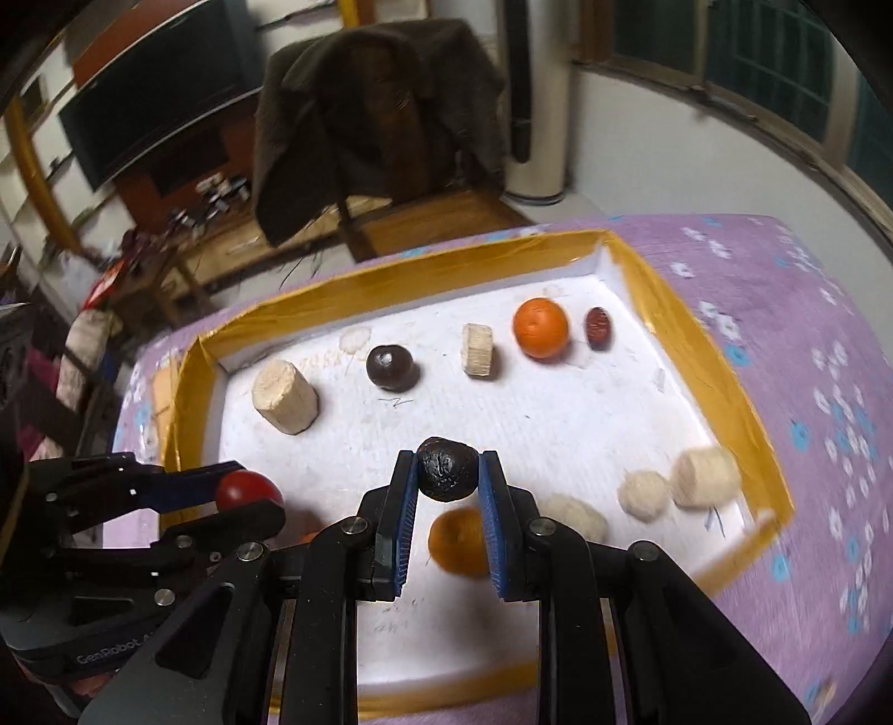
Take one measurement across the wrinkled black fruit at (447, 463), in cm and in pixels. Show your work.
Physical span ≈ 2.3 cm
Edge pixels: (447, 439), (447, 502)
Apparent span = 502 - 439 = 63 px
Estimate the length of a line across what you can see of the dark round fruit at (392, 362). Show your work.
Physical span ≈ 2.7 cm
Edge pixels: (392, 344), (392, 392)
Apparent span = 392 - 344 = 48 px
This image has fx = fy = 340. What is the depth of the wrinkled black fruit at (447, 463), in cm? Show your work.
Depth = focal length × physical span / apparent span = 340 × 2.3 / 63 = 12.4 cm
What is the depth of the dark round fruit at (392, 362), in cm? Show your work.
Depth = focal length × physical span / apparent span = 340 × 2.7 / 48 = 19.1 cm
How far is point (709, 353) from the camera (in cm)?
15.2
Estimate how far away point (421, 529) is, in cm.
15.3
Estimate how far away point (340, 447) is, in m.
0.181
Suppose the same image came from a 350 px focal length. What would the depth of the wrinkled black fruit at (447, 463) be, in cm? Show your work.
Depth = focal length × physical span / apparent span = 350 × 2.3 / 63 = 12.8 cm
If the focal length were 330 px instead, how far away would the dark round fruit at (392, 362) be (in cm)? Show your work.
Depth = focal length × physical span / apparent span = 330 × 2.7 / 48 = 18.6 cm
